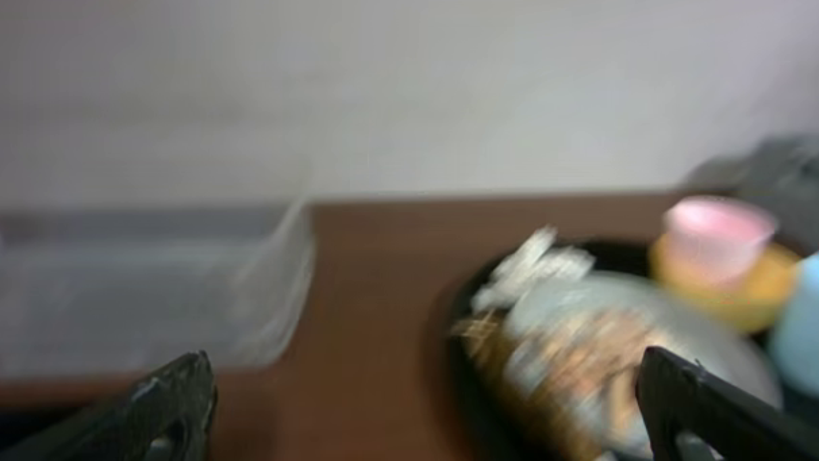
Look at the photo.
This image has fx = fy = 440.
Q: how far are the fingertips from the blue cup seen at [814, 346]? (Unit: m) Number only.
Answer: 0.360
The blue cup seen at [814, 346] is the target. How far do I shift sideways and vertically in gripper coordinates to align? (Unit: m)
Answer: right: 0.279; down: 0.150
